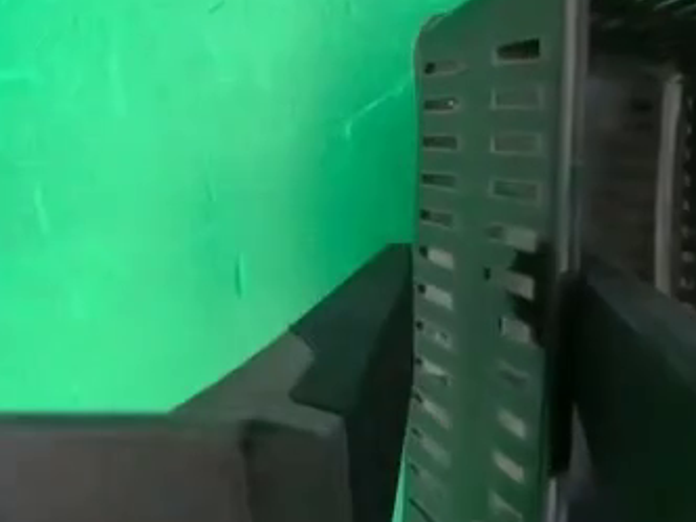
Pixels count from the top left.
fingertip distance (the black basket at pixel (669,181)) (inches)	4.8
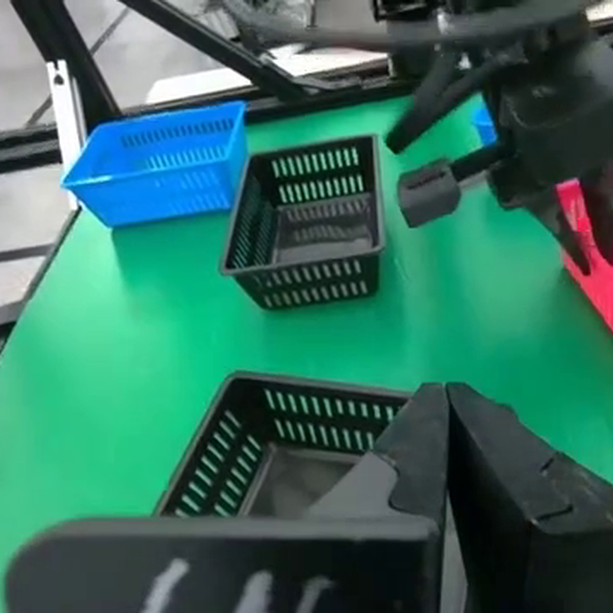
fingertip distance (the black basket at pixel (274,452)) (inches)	8.8
